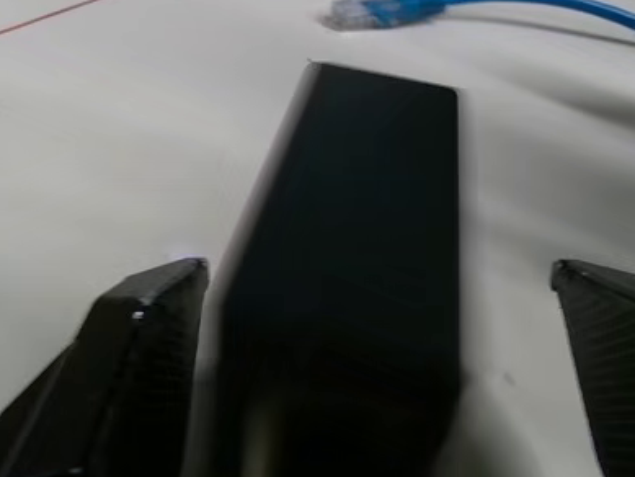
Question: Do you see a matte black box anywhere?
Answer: Yes.

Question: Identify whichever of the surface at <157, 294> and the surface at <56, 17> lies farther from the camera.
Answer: The surface at <56, 17>.

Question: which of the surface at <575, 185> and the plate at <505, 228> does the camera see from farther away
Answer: Plate not visible.

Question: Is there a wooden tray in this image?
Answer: No.

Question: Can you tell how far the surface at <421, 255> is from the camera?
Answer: 9.1 cm.

